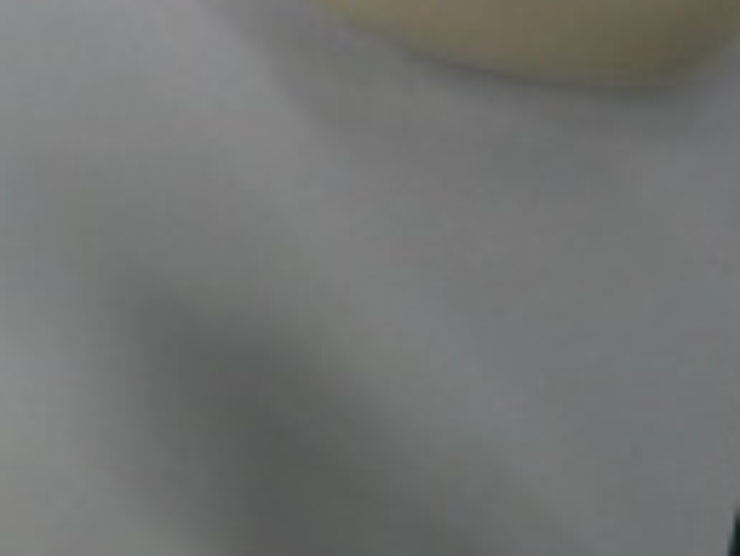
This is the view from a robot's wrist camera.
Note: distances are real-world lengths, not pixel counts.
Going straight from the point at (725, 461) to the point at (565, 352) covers 0.025 m.
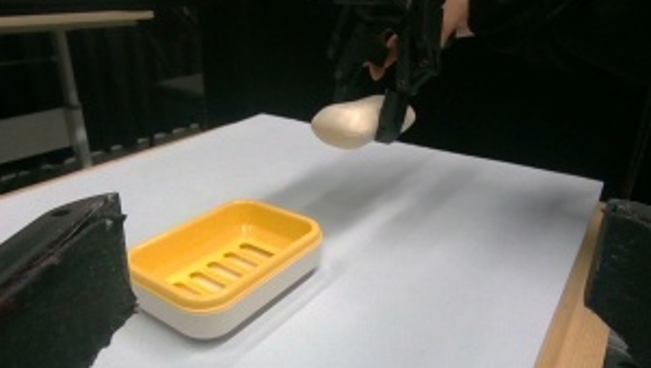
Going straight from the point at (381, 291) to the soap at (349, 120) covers 0.129 m.
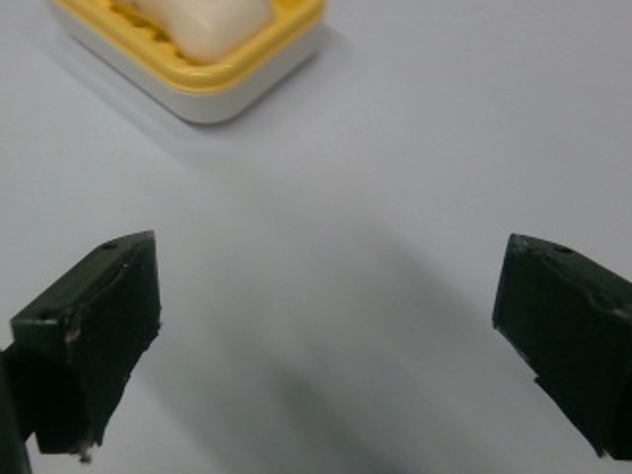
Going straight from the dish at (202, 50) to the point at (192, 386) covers 0.140 m.
